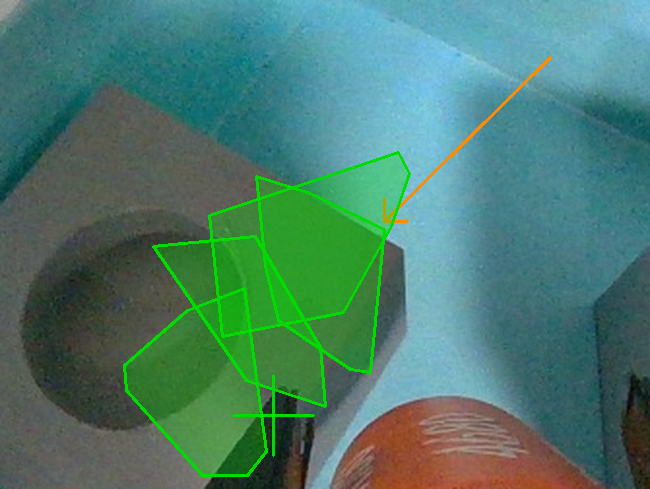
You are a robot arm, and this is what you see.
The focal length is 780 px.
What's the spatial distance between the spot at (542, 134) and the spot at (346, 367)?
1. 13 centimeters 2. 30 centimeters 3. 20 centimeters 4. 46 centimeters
1
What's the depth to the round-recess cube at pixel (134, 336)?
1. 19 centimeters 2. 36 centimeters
1
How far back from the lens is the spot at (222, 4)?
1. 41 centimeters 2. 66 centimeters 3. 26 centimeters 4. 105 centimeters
3
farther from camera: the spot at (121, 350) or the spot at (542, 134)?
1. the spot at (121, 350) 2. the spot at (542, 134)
2
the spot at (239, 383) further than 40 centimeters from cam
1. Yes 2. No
2
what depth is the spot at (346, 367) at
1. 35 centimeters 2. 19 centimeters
2
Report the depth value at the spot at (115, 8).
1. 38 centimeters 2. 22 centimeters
2
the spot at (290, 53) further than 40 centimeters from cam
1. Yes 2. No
2
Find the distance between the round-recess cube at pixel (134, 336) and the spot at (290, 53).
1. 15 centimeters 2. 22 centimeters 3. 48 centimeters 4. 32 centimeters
1
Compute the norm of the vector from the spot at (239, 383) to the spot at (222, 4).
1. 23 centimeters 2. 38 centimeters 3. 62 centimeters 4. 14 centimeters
4
